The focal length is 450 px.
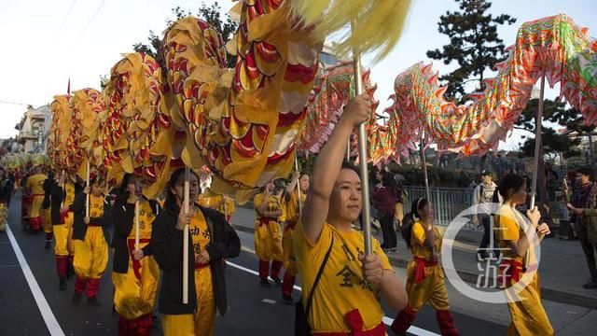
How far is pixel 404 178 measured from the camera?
14.3 meters

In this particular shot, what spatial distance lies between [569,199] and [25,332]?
8404mm

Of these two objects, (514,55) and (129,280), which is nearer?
(514,55)

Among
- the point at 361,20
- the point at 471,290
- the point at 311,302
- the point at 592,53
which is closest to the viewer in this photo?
the point at 361,20

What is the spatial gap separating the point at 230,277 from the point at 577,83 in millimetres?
5641

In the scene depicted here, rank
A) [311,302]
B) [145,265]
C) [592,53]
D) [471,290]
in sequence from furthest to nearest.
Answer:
1. [471,290]
2. [145,265]
3. [592,53]
4. [311,302]

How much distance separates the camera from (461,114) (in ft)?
10.4

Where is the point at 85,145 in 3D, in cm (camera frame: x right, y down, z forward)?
(-289, -31, 607)

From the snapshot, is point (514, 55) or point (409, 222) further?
point (409, 222)

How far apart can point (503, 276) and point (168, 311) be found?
108 inches

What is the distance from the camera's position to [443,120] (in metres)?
3.23

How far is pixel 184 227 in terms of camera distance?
304 cm

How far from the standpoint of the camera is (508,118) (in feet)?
9.83

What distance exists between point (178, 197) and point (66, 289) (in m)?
4.00

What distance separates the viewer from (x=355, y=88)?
1.82 m

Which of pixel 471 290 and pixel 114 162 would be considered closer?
pixel 114 162

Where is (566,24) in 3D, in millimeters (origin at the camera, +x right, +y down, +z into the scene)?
(1564, -835, 2609)

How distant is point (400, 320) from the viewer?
4.22m

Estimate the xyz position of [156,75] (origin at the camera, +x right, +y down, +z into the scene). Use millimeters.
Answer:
(-1522, -993, 4789)

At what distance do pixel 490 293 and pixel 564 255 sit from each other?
283cm

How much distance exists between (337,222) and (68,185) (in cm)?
762

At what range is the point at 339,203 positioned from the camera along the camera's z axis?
6.77 feet

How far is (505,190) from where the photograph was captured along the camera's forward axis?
3879 millimetres
